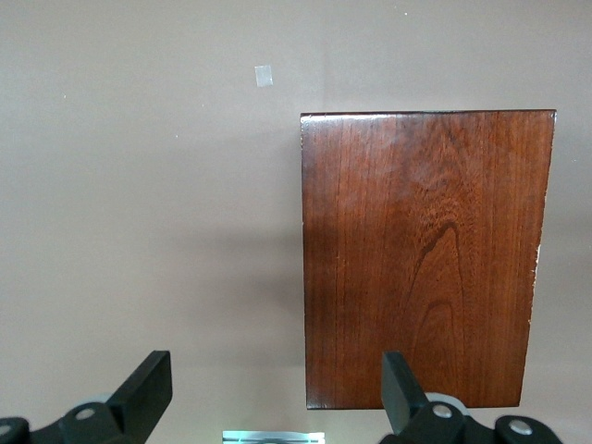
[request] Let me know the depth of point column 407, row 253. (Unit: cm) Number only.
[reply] 37.7
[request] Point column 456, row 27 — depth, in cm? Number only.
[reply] 52.1
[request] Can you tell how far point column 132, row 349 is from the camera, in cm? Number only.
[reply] 63.0
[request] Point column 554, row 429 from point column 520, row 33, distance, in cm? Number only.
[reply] 68.9
